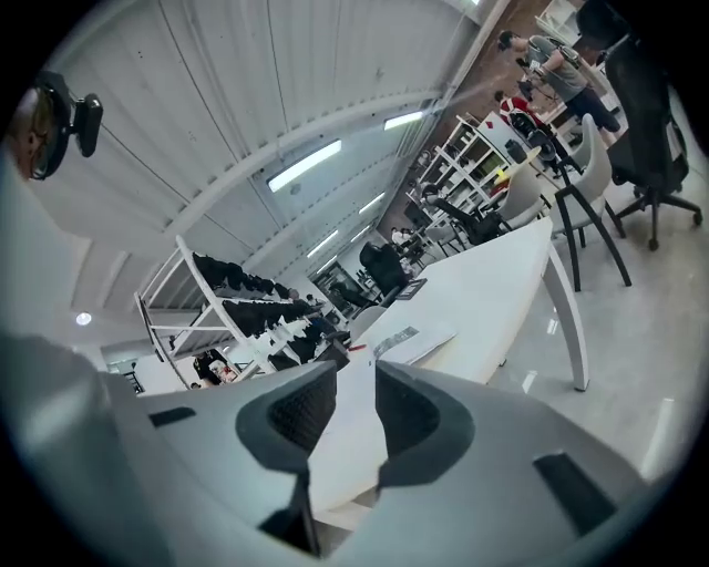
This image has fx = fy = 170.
farther from viewpoint the book at (412,344) vs point (481,223) - Point (481,223)
farther from viewpoint point (357,236) vs point (363,158) - Point (357,236)
farther from viewpoint point (248,227) vs point (409,135) - Point (409,135)
farther from viewpoint point (293,349) vs point (460,351) - Point (293,349)
Euclidean distance the book at (412,344) to point (293,349) - 109 centimetres
